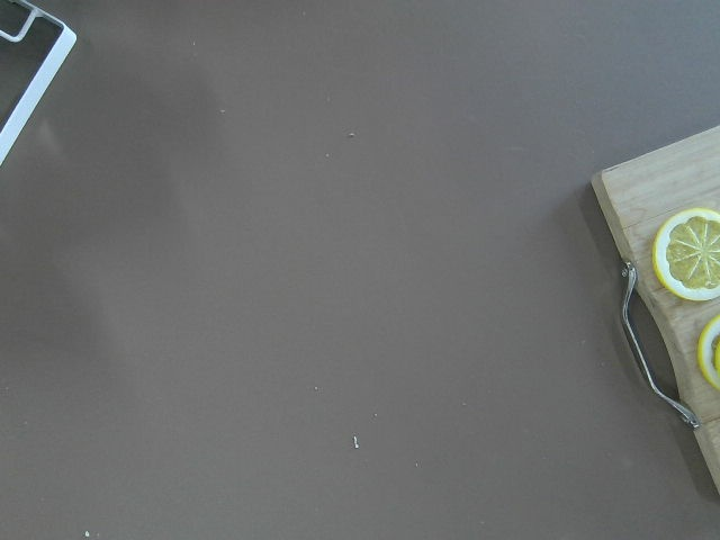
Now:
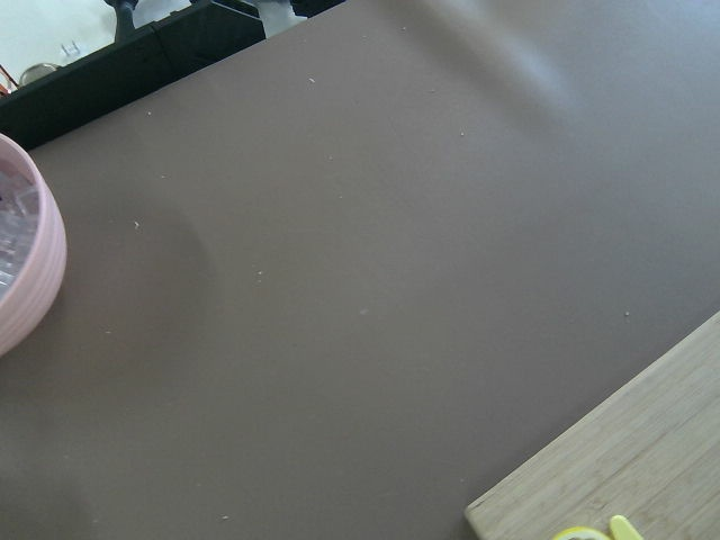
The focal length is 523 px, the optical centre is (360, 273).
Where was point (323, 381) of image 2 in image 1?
[472, 24]
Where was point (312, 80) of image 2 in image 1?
out of view
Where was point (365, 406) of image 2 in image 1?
[511, 59]
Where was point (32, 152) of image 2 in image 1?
out of view
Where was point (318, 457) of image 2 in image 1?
[454, 98]
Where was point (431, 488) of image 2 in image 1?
[561, 151]
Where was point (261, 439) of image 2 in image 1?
[397, 67]
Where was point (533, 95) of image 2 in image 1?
out of view
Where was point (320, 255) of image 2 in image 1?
out of view
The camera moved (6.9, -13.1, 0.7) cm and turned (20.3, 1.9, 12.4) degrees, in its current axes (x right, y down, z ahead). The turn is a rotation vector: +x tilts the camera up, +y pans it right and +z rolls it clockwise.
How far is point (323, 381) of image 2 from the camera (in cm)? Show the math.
Same point in image 1: (472, 24)
Lens distortion: small
With the camera's turn undone = (472, 24) rotated by (-20.3, -1.9, -12.4) degrees = (412, 211)
Shift in y = 211 - 381 = -170 px
Pixels from centre = 211 - 273 = -62 px
Depth = (focal length * move down - pixels from centre * move ahead) / shift = (523 * (-13.1) - (-62) * 0.7) / (-170) = (-6851.3 - (-43.4)) / (-170) = -6807.9 / (-170) = 40.0 cm
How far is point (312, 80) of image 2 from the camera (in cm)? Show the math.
Same point in image 1: out of view, so can't triangulate
Estimated depth: about 51.9 cm
